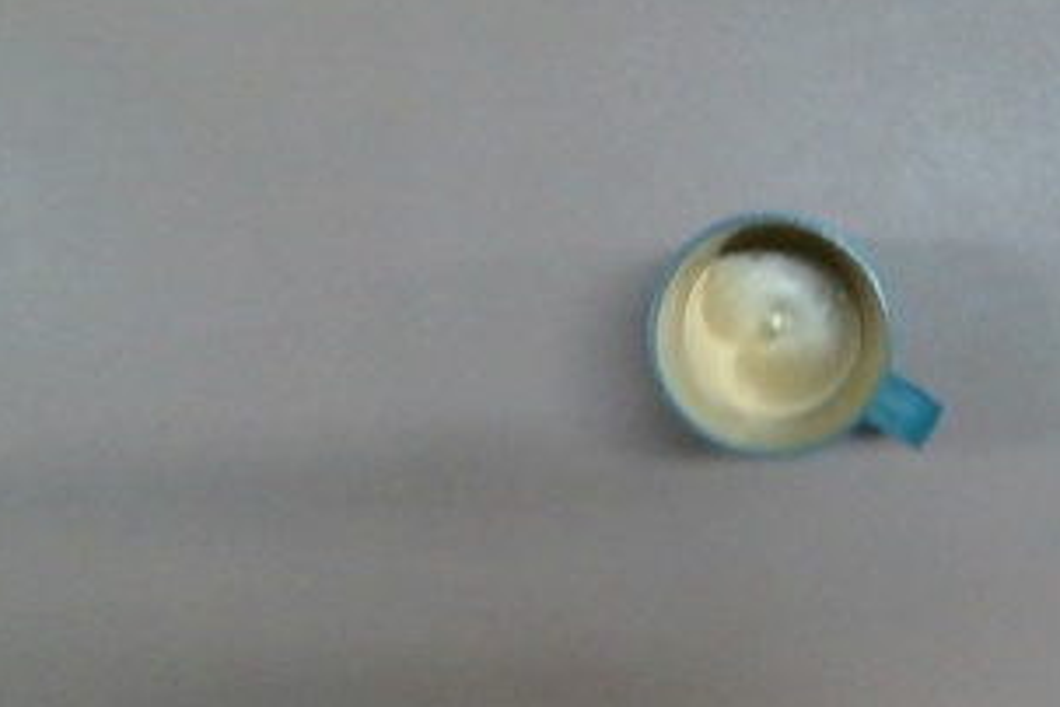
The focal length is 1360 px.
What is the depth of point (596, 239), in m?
0.545
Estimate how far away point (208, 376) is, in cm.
56.5
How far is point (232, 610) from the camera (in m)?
0.583
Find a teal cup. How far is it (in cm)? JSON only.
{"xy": [767, 320], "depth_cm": 54.5}
